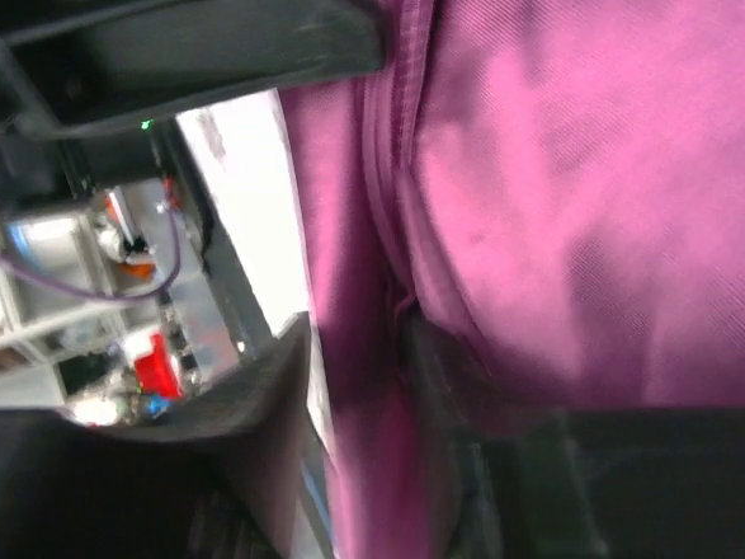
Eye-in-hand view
Q: In this image, is the cloth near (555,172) less than 0.04m from the tips of the fingers?
A: no
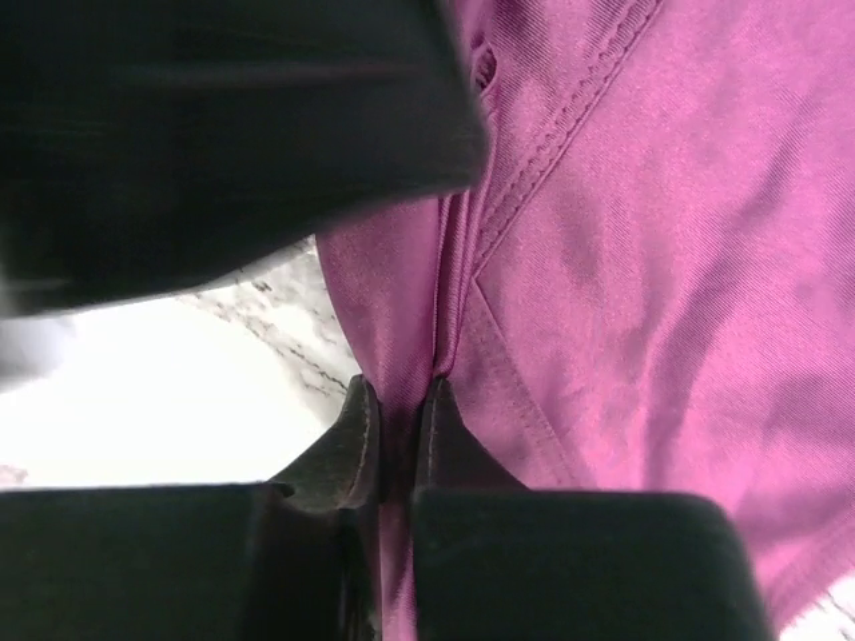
Q: In this image, is the cloth near (631,303) less than 0.15m from the tips of the fingers?
A: yes
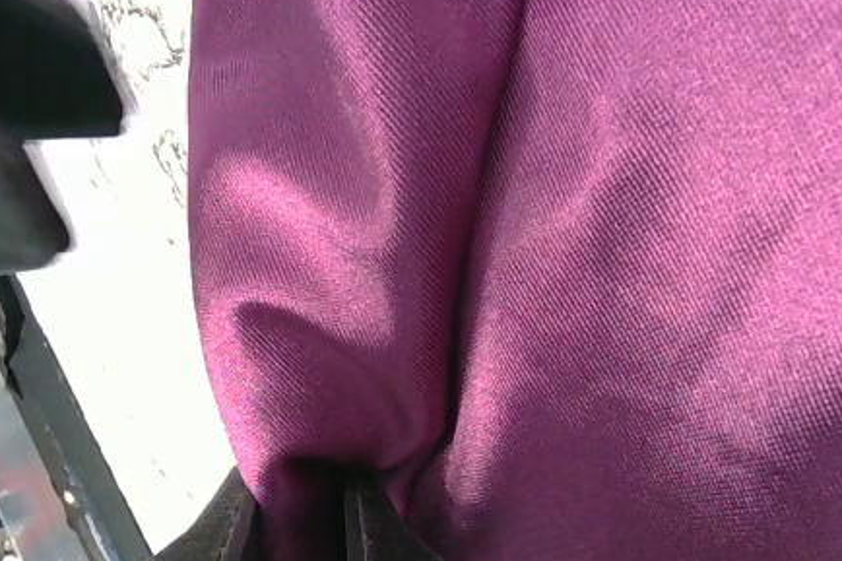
Q: In this image, is the cloth near (575,231) less than 0.05m from the tips of the fingers?
A: no
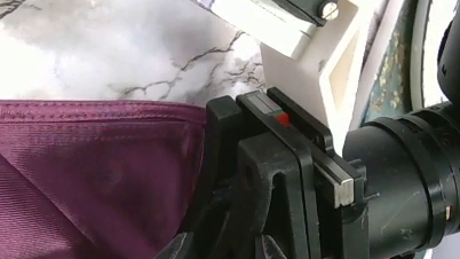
Q: In this image, is the cloth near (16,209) less than 0.032m from the tips of the fingers?
A: no
